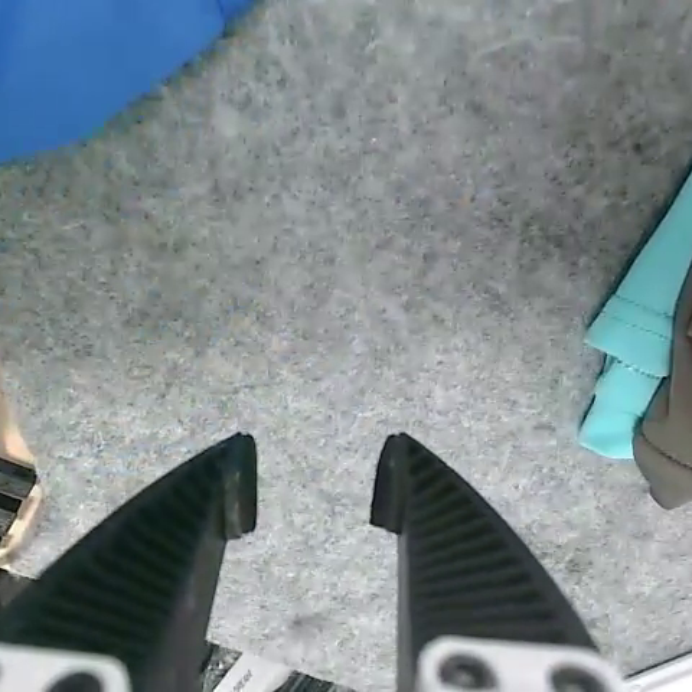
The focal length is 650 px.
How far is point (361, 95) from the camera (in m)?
0.181
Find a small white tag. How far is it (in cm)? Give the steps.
Pixel: (261, 669)
Opposite edges: (228, 672), (290, 672)
Size in the image = 290 − 228 = 62 px
Real size ≈ 2.6 cm
Distance = focal length × real size ÷ size in the image = 650 × 2.6 ÷ 62 = 27.3 cm
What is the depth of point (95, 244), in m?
0.183
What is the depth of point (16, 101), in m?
0.165
